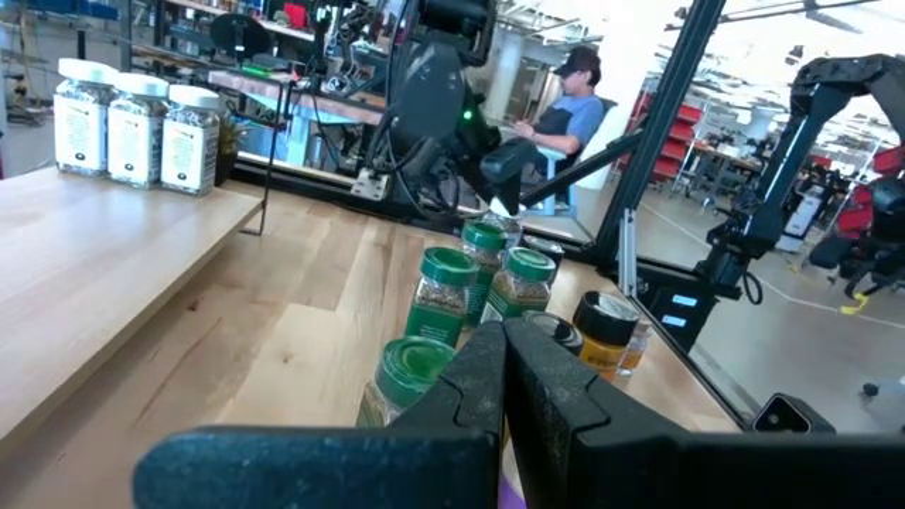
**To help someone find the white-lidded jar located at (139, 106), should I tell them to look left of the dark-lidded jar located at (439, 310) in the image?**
Yes.

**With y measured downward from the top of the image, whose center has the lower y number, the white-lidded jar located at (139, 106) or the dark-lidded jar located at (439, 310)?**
The white-lidded jar.

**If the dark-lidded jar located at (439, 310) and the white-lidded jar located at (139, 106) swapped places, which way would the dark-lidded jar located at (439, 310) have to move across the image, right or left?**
Left.

